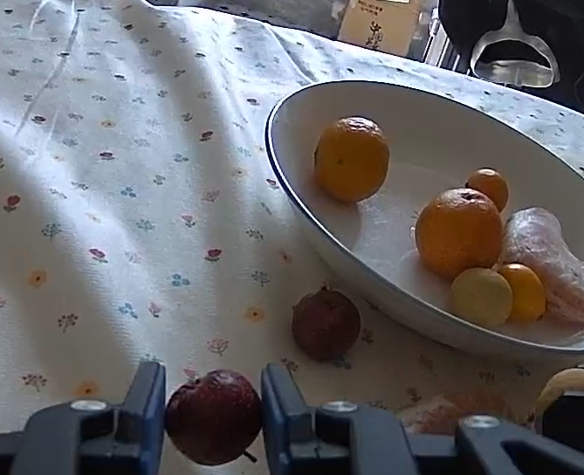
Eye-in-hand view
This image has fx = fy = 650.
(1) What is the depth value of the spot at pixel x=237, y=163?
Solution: About 0.315 meters from the camera.
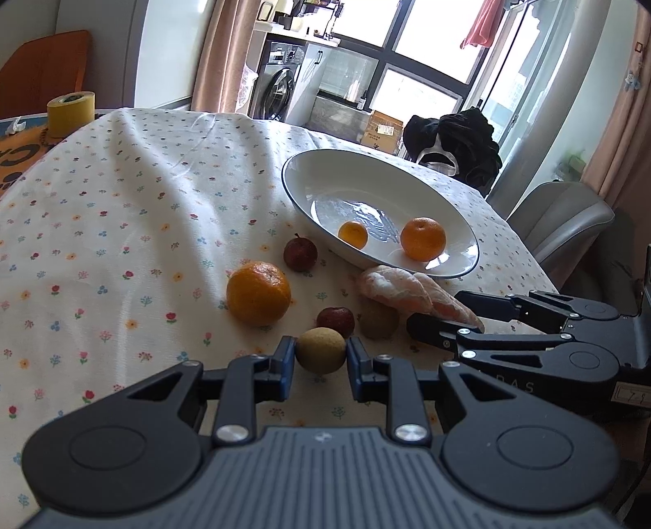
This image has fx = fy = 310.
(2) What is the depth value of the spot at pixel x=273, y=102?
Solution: About 1.692 meters from the camera.
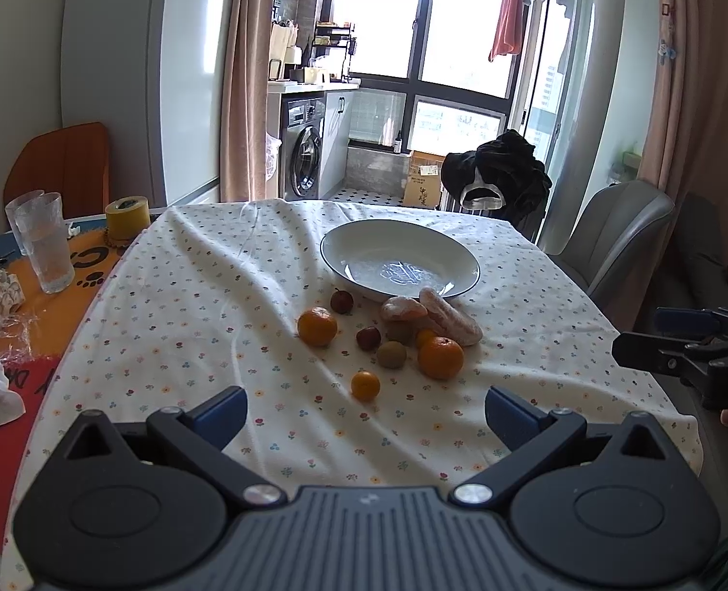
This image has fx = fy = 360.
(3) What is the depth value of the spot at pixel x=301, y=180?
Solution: About 2.025 meters from the camera.
